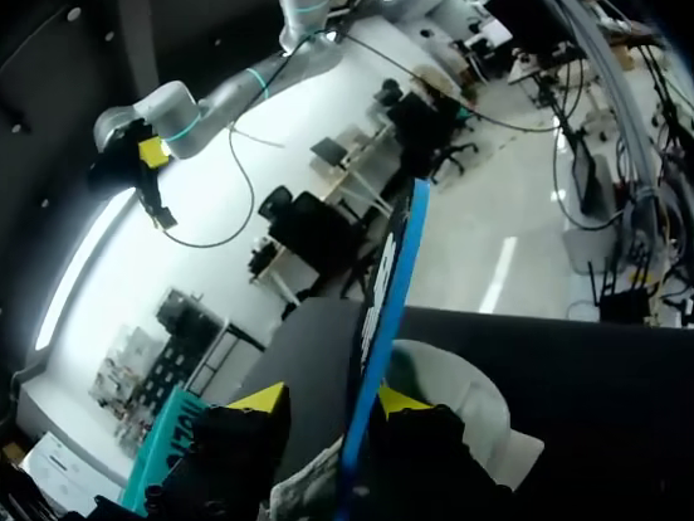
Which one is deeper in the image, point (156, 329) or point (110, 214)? Point (156, 329).
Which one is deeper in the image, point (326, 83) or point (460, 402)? Point (326, 83).
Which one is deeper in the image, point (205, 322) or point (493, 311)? Point (205, 322).
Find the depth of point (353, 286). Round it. 2.4 meters.
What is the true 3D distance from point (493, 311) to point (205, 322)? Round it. 2.3 meters.
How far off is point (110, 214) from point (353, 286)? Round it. 2.6 meters.
